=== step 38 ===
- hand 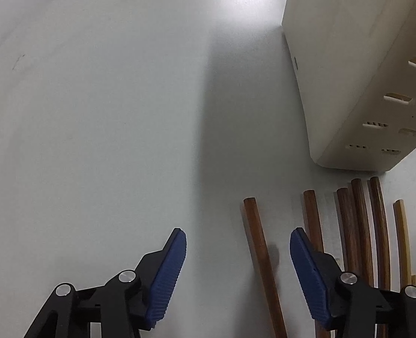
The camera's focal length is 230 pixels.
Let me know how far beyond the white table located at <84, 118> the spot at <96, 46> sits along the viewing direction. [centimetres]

Approximately 4.0 cm.

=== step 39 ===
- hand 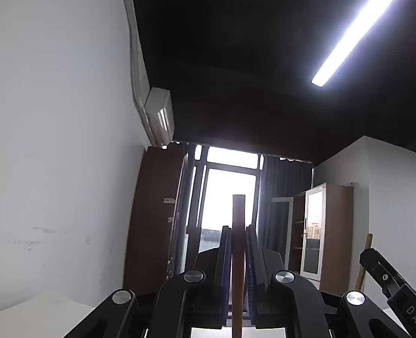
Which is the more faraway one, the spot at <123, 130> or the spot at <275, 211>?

Probably the spot at <275, 211>.

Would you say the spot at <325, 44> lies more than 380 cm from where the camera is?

no

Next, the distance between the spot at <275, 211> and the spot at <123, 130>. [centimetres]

About 232.0 cm.

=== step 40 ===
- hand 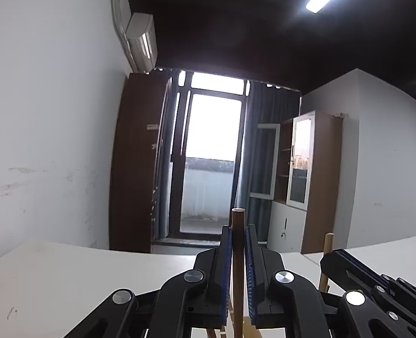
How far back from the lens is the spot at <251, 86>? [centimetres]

I'd estimate 315.7 cm.

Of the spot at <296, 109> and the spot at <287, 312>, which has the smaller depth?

The spot at <287, 312> is nearer the lens.

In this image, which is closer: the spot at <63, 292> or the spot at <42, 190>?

That's the spot at <63, 292>.

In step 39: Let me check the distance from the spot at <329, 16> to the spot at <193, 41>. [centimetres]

Somewhere around 122.1 cm.

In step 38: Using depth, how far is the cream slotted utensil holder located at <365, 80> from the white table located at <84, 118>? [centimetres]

About 19.7 cm.

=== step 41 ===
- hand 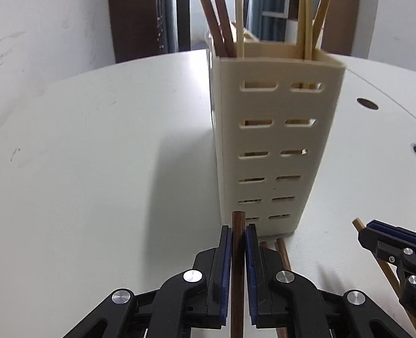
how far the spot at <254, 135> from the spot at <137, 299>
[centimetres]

Close to 10.3 cm.

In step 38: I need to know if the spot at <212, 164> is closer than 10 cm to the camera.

no

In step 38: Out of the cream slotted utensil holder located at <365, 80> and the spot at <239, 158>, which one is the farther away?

Probably the spot at <239, 158>.

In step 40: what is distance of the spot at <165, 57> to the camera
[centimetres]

Close to 281.4 cm.

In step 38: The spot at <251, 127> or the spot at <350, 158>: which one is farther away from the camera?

The spot at <251, 127> lies farther out.

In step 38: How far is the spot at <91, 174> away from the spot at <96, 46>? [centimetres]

~16.0 cm

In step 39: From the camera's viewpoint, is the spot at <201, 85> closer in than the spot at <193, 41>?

no

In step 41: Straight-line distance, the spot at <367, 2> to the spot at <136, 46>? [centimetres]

Best guess: 223.9 cm.

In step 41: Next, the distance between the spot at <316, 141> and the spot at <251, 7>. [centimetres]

Around 306.9 cm.

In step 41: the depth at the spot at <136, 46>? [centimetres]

Approximately 184.8 cm.

